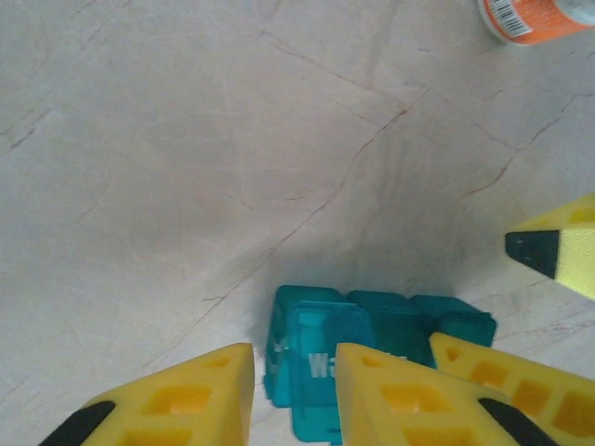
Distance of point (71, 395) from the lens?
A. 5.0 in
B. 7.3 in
A
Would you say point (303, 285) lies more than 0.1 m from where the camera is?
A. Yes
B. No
A
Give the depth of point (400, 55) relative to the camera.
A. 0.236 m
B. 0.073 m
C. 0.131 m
C
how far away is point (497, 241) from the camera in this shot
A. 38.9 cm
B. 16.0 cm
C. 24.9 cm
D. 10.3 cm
B
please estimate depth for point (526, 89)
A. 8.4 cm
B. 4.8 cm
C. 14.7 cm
C
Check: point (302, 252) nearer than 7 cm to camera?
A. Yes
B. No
B
